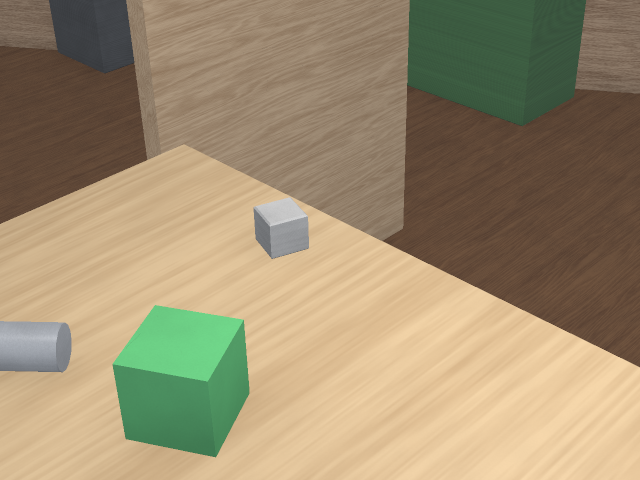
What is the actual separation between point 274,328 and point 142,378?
0.12m

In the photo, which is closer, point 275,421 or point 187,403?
point 187,403

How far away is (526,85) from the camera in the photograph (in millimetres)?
2441

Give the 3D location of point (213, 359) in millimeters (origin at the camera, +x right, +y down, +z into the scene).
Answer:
(-51, 57, 468)

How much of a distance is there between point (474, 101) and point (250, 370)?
2.14m

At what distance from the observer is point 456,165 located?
7.678 ft

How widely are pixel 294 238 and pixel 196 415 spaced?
18.3 centimetres

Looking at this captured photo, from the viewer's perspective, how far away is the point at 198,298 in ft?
1.95

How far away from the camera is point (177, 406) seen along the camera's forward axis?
47.0 centimetres

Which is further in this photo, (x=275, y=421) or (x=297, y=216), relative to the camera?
(x=297, y=216)

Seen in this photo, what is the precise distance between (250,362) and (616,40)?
2.29 meters

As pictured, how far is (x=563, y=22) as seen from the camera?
96.69 inches

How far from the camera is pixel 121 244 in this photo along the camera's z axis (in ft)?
2.12

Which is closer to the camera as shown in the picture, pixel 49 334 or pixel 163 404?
pixel 163 404

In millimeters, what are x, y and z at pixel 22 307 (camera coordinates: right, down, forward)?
(-178, 40, 589)

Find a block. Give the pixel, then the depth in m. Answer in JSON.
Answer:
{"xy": [183, 380], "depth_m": 0.459}

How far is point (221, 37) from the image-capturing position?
60.27 inches

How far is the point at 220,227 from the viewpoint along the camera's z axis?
66.1 cm
